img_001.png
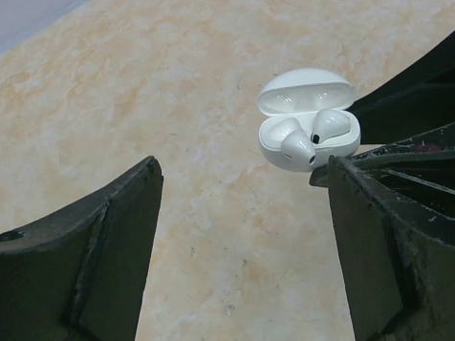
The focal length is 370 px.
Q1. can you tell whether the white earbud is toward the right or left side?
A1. right

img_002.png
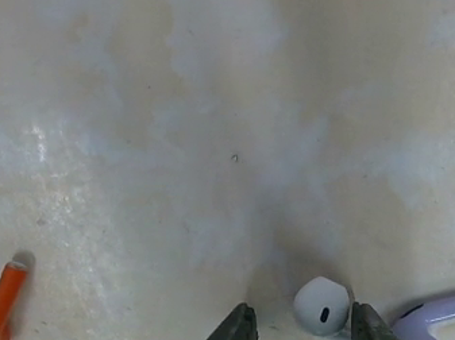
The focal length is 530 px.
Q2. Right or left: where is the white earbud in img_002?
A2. right

